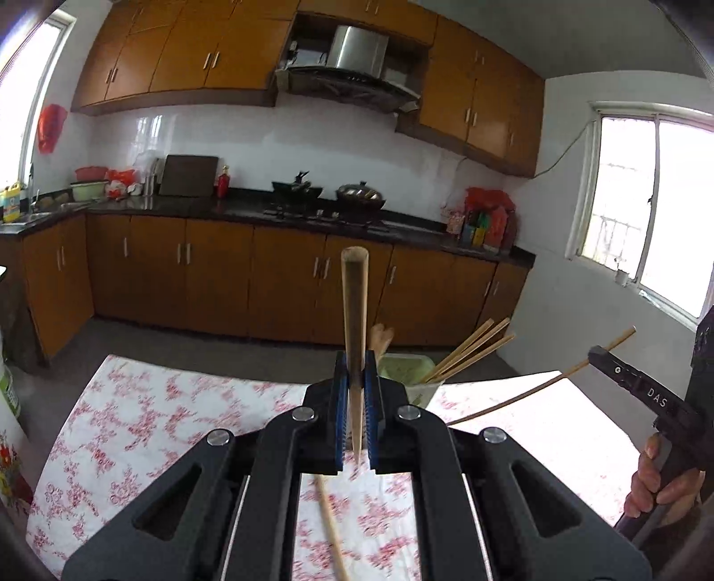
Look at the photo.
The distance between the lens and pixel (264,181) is 172 cm.
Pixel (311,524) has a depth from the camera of 24 cm.
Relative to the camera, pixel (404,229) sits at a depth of 186 cm.
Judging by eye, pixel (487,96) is 143 cm from the camera.
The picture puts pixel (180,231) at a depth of 120 cm.
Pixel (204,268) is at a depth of 131 cm.
